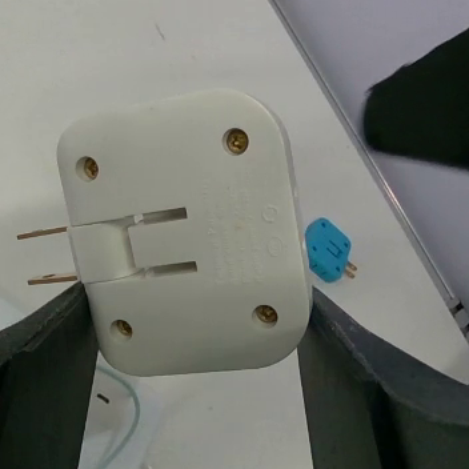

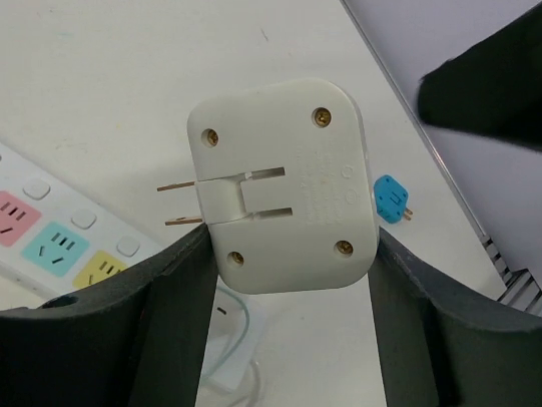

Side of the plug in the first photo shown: right.
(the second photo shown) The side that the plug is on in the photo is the right.
